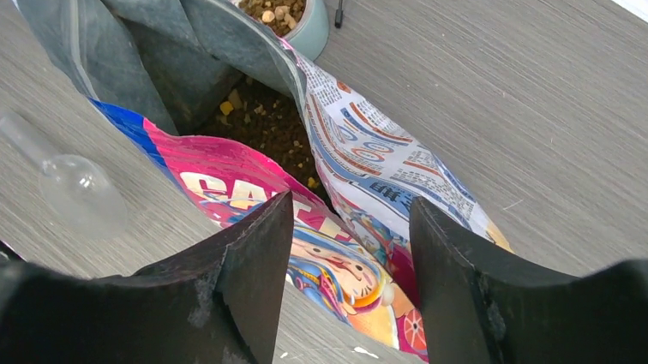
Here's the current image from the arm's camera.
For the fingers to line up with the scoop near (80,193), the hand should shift 32 centimeters left.
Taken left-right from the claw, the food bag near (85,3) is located 12 centimeters left.
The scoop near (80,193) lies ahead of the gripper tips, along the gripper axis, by 16 centimeters.
